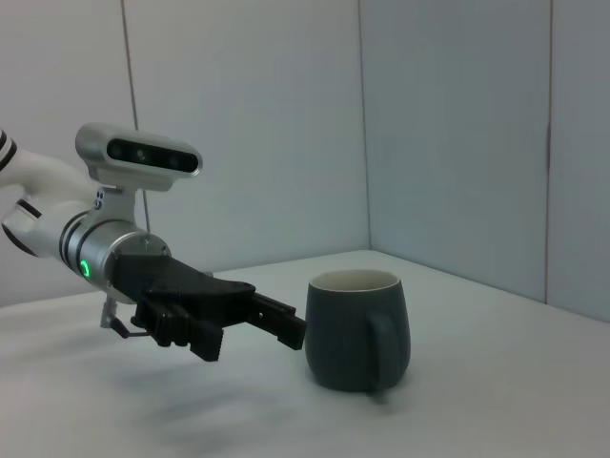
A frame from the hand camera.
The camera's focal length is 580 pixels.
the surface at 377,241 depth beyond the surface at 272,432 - 586 mm
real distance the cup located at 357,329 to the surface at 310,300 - 57 mm
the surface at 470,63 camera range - 751 mm
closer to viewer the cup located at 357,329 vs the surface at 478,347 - The cup located at 357,329
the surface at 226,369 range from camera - 548 mm
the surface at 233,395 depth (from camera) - 495 mm
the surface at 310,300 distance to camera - 515 mm
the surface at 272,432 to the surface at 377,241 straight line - 618 mm
